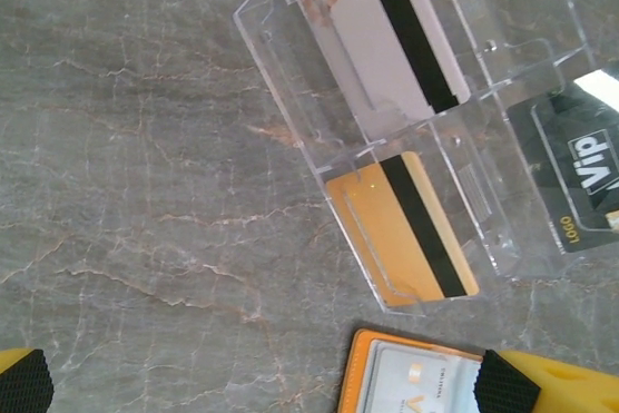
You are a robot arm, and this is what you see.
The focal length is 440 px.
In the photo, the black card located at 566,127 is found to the right of the gripper.
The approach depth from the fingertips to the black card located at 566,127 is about 0.138m.
